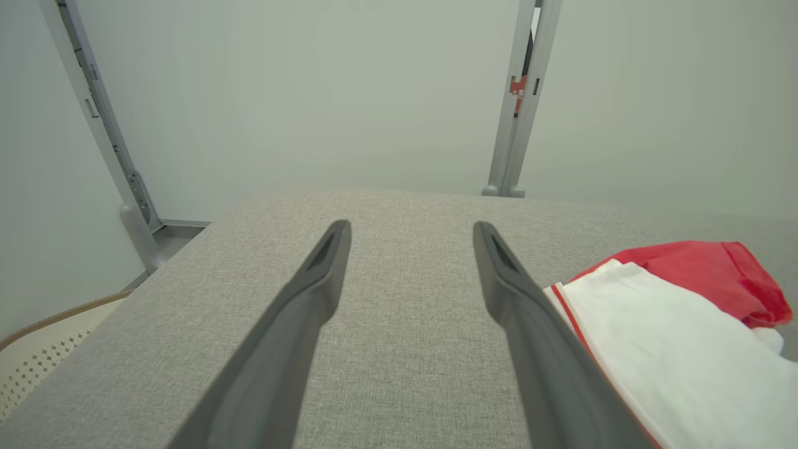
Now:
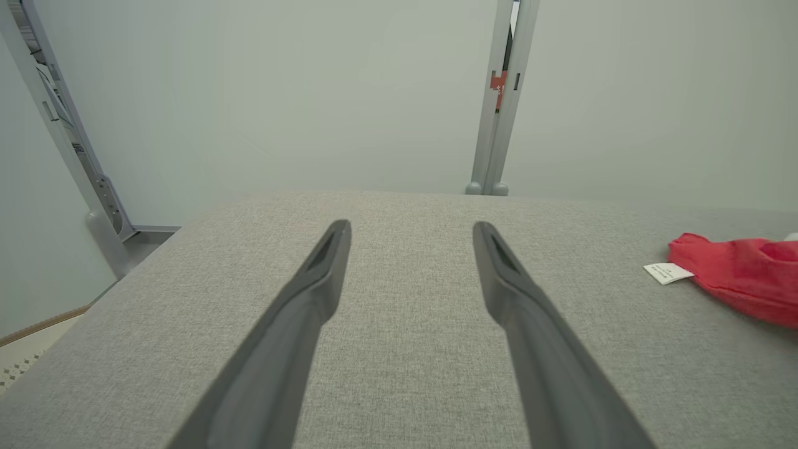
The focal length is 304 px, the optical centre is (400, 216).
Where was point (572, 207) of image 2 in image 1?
[590, 210]
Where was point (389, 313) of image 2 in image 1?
[415, 303]
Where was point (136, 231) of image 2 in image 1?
[163, 224]
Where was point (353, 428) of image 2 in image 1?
[385, 402]
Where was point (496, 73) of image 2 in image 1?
[515, 79]
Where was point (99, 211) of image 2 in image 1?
[132, 204]
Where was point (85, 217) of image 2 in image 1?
[119, 209]
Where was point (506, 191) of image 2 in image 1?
[523, 193]
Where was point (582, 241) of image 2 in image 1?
[600, 242]
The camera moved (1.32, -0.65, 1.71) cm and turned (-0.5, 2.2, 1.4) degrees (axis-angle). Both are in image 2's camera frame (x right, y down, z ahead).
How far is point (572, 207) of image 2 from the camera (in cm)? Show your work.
Same point in image 1: (590, 210)
Lens distortion: small
Without the rotation = (590, 210) rotated by (0.5, -2.2, -1.4) degrees = (574, 203)
Shift in y = 203 - 207 = -4 px, too small to triangulate
Depth ≈ 40.5 cm
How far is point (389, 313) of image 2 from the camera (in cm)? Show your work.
Same point in image 1: (415, 303)
Lens distortion: small
Without the rotation = (415, 303) rotated by (0.5, -2.2, -1.4) degrees = (405, 300)
Shift in x = 405 - 389 = 16 px
Pixels from centre = 405 - 400 = 5 px
Depth = (focal length · move right - pixels from centre · move ahead) / shift = (304 · 1.32 - 5 · 1.71) / 16 = (401.28 - 8.55) / 16 = 392.73 / 16 = 24.5 cm
